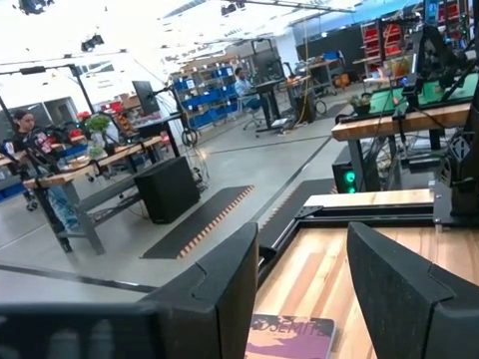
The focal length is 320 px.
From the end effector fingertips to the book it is 43.2 cm.
